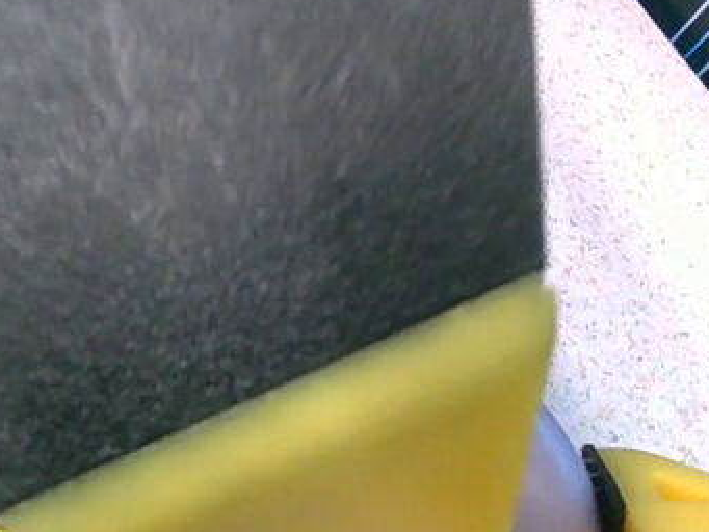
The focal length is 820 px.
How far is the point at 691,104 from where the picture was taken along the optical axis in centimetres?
57.9

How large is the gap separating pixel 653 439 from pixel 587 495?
13.53 inches

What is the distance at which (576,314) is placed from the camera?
425mm

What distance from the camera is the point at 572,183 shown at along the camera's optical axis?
1.577ft

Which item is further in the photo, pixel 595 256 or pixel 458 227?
pixel 595 256

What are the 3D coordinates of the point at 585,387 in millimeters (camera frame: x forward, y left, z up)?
(402, -112, -58)

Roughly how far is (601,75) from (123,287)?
0.560m

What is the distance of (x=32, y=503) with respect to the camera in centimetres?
5.0

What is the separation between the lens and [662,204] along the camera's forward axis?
50.2cm

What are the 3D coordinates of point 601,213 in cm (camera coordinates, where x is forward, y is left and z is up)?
(47.6, -14.5, 3.2)

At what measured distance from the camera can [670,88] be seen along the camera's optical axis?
1.905 ft

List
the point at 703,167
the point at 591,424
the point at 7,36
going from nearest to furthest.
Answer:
the point at 7,36 → the point at 591,424 → the point at 703,167

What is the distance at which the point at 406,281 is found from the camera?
0.161 ft

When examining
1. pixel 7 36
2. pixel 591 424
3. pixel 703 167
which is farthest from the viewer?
pixel 703 167

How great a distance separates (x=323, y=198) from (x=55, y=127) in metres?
0.014

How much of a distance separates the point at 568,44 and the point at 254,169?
56.2cm

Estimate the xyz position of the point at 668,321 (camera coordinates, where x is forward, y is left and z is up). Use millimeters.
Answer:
(448, -172, -29)

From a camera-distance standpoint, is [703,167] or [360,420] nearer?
[360,420]

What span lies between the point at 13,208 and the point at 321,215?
1.6 centimetres

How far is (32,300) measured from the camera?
42 millimetres

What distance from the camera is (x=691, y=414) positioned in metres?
0.418

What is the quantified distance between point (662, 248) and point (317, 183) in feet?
1.554

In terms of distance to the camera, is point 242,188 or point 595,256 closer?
point 242,188
